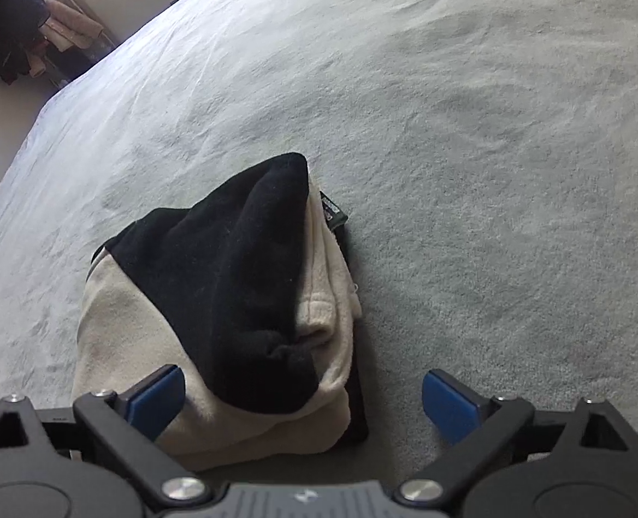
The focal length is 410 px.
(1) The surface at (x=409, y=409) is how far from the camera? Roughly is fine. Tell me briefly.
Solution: Around 16 cm.
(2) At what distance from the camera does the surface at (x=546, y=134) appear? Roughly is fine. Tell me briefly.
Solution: About 20 cm.
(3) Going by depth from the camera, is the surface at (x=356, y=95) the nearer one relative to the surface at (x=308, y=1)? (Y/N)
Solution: Y
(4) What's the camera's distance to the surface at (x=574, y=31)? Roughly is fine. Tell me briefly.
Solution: Depth: 23 cm.
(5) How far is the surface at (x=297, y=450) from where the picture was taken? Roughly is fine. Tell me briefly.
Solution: Around 16 cm.
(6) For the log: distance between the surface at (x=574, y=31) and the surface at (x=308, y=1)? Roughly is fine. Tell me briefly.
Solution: Looks like 38 cm.
